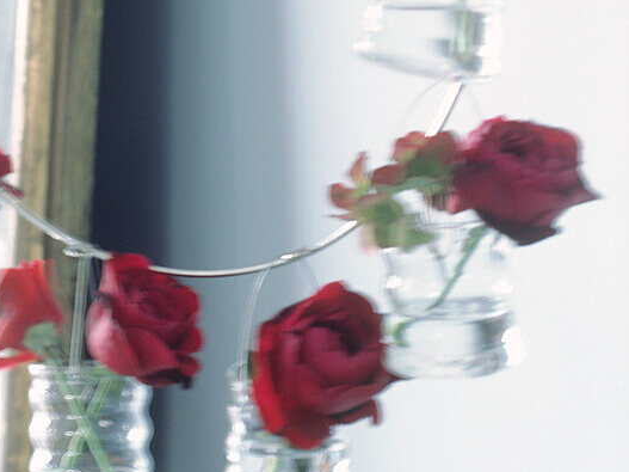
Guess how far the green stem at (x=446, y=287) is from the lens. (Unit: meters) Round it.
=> 1.05m.
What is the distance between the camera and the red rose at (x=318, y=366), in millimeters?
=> It's 1041mm away.
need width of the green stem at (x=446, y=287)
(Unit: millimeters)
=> Roughly 4mm.
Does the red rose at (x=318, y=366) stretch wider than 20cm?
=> No
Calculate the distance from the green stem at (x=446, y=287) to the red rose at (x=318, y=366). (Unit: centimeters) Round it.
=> Somewhere around 7cm.
